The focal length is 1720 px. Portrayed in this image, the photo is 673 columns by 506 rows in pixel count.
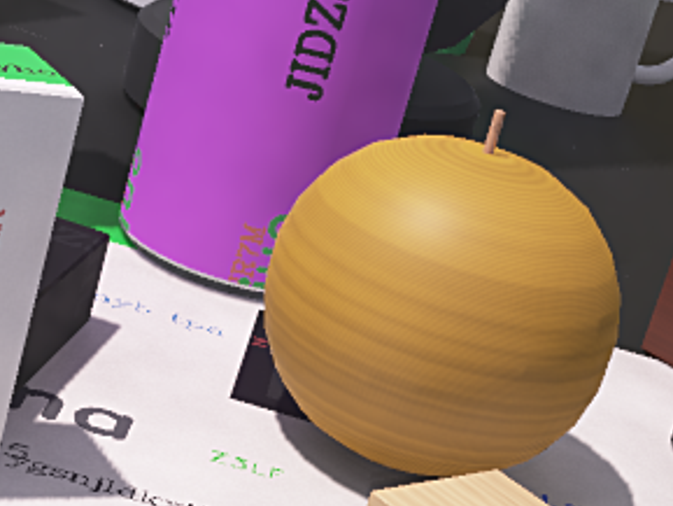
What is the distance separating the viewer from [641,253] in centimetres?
65.7

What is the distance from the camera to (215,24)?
0.47 metres

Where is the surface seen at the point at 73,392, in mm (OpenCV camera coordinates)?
(-62, 33, 403)

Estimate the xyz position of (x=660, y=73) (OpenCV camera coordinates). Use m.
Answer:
(0.170, -0.095, 0.910)

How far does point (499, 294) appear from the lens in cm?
37.3

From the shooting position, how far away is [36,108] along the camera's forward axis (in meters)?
0.32

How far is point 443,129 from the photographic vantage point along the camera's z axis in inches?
25.04

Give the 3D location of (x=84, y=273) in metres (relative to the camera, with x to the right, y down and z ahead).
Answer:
(-0.062, 0.005, 0.422)

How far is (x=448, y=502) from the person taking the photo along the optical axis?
0.32 m

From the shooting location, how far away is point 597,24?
857 millimetres

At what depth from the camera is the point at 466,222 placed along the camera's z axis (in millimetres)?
377

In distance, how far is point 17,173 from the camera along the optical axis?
32.6 centimetres
